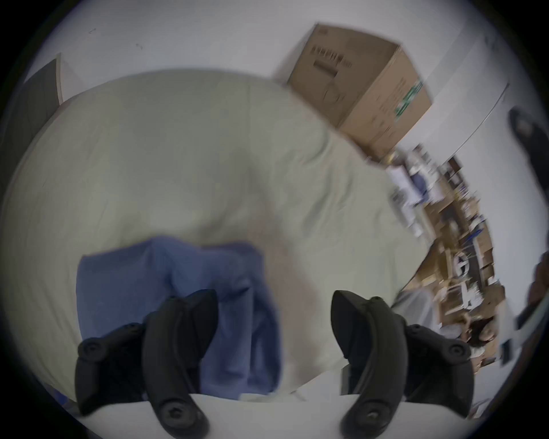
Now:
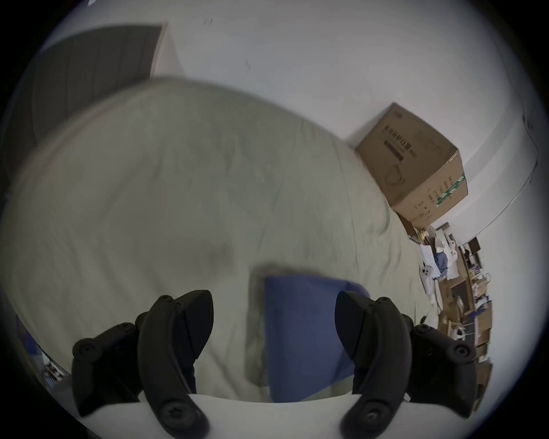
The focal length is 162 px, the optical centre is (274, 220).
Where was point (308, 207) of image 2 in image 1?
[165, 158]
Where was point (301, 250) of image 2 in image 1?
[137, 215]
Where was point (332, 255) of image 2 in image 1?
[190, 206]
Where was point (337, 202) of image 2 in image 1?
[221, 137]
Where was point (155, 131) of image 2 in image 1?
out of view
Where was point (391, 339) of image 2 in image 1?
on the gripper
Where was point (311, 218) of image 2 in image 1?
[165, 169]
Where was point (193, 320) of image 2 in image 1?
on the gripper
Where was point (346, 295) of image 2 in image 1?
on the gripper
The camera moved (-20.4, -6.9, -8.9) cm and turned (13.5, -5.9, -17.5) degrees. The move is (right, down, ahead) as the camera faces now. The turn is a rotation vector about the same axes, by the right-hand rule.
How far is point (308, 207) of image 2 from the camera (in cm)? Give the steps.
In image 1: (165, 158)
Lens distortion: too large to triangulate
Depth: about 35.1 cm
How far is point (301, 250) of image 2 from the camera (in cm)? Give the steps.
In image 1: (137, 215)
Lens distortion: too large to triangulate
Depth: about 27.3 cm
